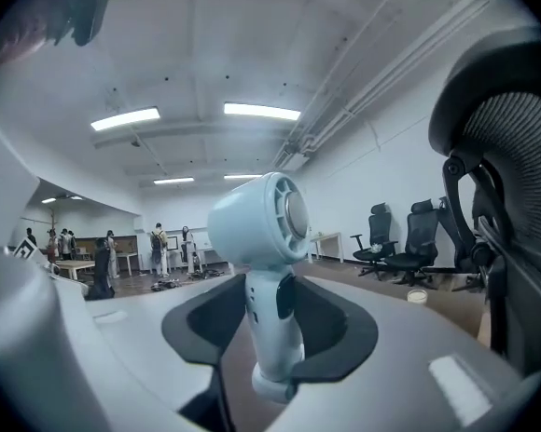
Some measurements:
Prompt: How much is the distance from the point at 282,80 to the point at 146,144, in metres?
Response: 3.503

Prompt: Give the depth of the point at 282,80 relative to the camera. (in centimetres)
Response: 197.4

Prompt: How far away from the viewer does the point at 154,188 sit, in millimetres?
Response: 4562

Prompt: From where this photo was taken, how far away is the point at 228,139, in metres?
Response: 3.278

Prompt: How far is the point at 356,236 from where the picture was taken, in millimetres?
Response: 2267

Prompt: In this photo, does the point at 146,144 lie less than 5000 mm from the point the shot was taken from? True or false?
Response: true

